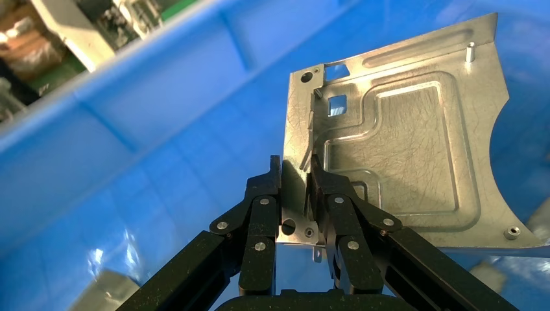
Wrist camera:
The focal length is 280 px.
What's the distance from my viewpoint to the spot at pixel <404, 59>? around 7.0 inches
